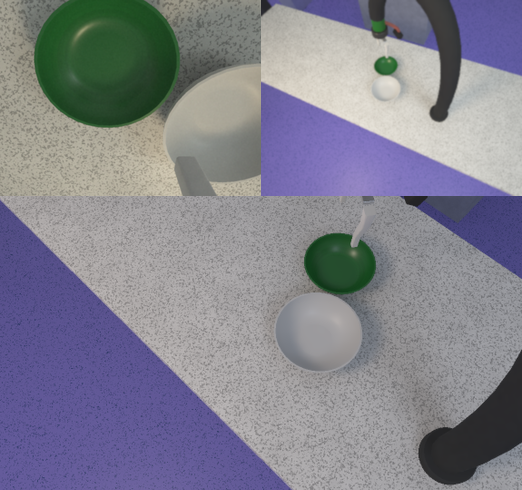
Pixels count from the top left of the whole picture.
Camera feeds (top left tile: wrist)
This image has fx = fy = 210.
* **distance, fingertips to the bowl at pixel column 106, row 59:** 14.3 centimetres.
